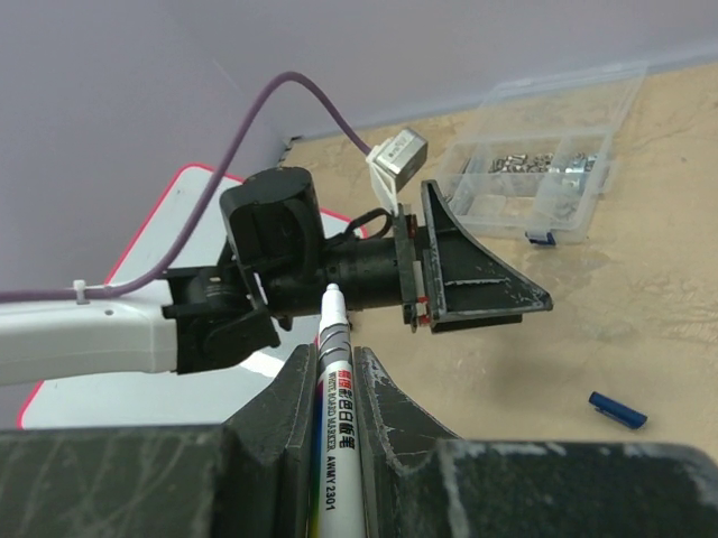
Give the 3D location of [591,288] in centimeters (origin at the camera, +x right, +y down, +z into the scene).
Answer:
(22.5, 1.9, 47.5)

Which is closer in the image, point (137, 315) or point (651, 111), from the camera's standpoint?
point (137, 315)

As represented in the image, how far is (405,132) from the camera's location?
1.307 ft

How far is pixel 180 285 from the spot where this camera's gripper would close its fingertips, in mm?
251

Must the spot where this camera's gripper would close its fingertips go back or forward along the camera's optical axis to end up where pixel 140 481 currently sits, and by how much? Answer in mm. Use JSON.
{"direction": "back", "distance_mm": 115}

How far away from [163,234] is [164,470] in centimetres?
67.9

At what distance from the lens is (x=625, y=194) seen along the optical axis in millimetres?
514

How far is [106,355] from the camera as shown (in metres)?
0.327

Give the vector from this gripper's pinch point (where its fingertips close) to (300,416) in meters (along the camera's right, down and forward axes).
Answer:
(-0.004, -0.001, -0.060)

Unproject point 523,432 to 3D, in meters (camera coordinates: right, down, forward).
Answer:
(0.146, 0.145, 0.434)

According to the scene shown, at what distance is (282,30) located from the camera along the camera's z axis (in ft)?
2.601

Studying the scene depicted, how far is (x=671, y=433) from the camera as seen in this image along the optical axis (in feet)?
1.229

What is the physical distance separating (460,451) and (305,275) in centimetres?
33.2

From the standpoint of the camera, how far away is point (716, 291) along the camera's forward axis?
1.360ft

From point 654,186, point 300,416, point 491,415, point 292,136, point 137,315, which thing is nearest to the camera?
point 300,416

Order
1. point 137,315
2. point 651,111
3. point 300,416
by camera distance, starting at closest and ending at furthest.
1. point 300,416
2. point 137,315
3. point 651,111

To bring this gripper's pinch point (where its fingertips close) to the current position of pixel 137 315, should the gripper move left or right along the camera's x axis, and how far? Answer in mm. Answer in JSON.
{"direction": "left", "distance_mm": 145}

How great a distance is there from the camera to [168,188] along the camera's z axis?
2.259 ft

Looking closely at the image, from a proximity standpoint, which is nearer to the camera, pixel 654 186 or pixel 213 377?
pixel 654 186

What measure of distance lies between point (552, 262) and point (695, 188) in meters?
0.147

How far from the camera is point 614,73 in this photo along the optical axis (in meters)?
0.622

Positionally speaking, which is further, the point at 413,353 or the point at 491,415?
the point at 413,353

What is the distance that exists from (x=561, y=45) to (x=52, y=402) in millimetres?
783

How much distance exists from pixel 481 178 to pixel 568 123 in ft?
0.415

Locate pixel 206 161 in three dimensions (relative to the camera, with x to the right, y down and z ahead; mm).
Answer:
(-287, -202, 912)

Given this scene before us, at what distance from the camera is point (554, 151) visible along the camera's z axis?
0.590 m

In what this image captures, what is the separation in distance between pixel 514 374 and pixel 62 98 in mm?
738
